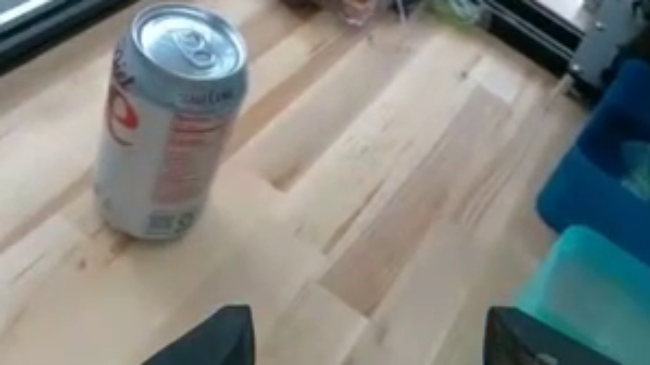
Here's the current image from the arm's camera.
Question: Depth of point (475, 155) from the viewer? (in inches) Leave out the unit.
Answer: 22.2

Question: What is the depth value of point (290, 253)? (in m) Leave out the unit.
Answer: 0.433

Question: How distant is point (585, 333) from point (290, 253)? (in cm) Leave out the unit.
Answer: 21.0

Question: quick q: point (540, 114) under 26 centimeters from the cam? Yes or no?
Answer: no

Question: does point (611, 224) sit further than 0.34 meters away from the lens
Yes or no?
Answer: yes

